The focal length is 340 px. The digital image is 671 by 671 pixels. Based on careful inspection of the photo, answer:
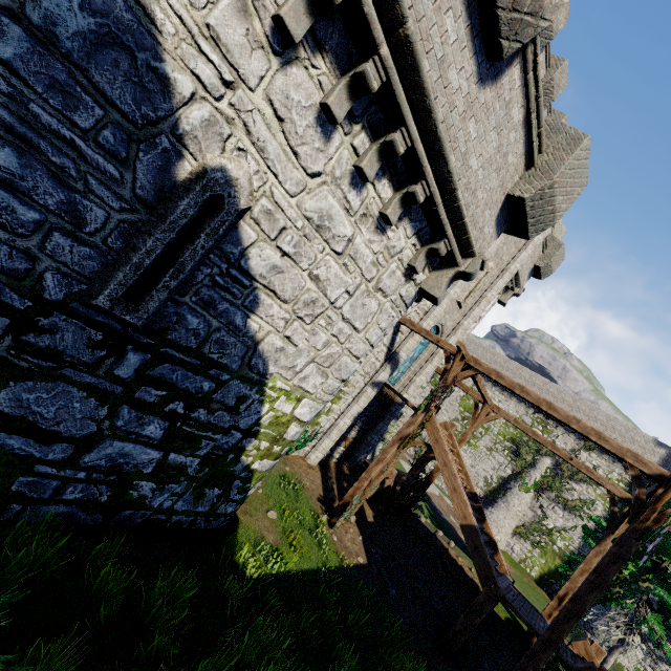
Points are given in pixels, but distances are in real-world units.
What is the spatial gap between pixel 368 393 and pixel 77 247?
42.1 ft

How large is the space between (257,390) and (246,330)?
1.34 m

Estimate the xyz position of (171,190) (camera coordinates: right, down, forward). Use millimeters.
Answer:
(-1952, -1728, 3992)

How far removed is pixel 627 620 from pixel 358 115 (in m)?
19.5

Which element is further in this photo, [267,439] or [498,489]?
[498,489]

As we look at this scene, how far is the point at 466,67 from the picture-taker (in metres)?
5.02

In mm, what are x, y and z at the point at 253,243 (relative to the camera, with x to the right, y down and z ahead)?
(-1202, -1339, 4898)

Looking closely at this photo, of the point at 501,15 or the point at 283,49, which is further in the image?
the point at 501,15

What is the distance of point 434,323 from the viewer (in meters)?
15.5

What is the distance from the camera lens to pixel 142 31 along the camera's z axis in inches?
127

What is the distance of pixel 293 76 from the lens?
4176mm

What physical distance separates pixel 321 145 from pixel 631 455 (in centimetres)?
1072

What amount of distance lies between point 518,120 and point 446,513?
92.7 feet

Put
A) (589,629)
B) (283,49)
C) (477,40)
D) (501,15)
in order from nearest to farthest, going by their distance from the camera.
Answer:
1. (283,49)
2. (501,15)
3. (477,40)
4. (589,629)

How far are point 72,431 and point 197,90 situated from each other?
465 cm

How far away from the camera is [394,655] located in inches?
309

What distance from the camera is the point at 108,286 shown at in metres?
3.97

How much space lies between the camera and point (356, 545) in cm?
1188

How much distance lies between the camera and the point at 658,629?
12.4m

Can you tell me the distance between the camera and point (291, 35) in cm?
379

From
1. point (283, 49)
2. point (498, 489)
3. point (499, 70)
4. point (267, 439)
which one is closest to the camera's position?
point (283, 49)

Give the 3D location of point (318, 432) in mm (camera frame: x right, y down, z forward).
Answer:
(-783, 4390, 15188)

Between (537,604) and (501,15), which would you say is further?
(537,604)
